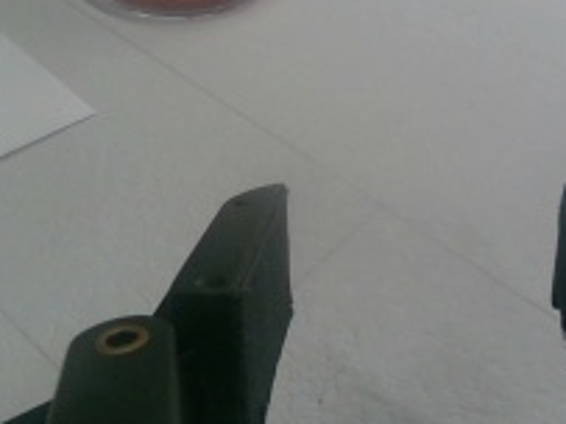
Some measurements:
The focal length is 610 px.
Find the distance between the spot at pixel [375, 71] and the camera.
22.4 cm
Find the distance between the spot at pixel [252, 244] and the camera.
8.6 cm
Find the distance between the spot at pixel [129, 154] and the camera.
19.5 cm
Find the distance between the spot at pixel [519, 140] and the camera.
19.9 cm
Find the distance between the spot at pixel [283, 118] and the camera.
20.6 cm
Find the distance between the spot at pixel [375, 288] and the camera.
16.1 cm
